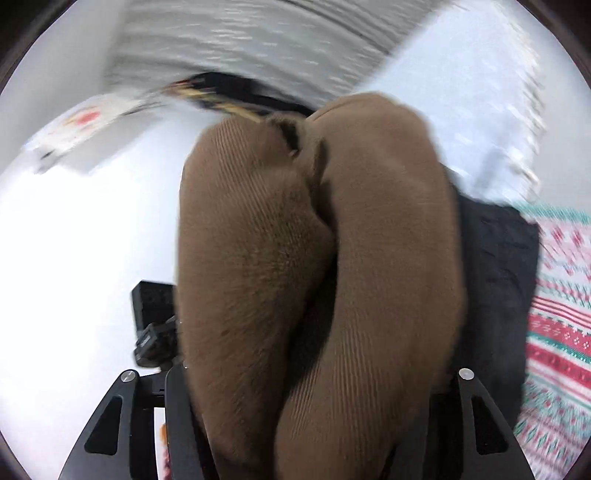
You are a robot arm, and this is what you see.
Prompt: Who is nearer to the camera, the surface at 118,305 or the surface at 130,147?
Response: The surface at 118,305.

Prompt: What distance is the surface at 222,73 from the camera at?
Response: 128.3 centimeters.

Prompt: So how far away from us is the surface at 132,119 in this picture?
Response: 110.9 centimeters.

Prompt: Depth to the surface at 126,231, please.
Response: 85.0 centimeters.

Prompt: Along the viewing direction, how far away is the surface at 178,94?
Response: 133.2 centimeters.

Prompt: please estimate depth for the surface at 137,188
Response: 97.0 centimeters.

